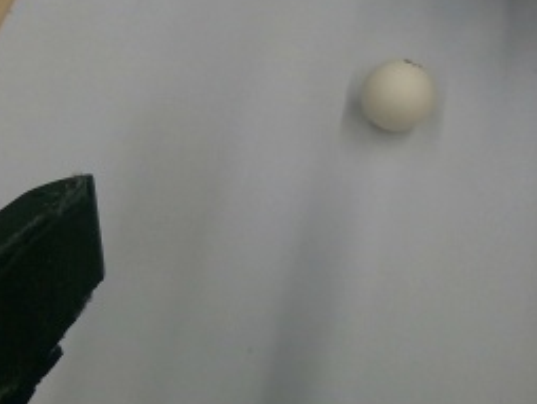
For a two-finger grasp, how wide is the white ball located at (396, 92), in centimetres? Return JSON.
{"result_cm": 3.9}
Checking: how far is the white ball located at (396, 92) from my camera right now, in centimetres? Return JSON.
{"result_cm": 24.0}
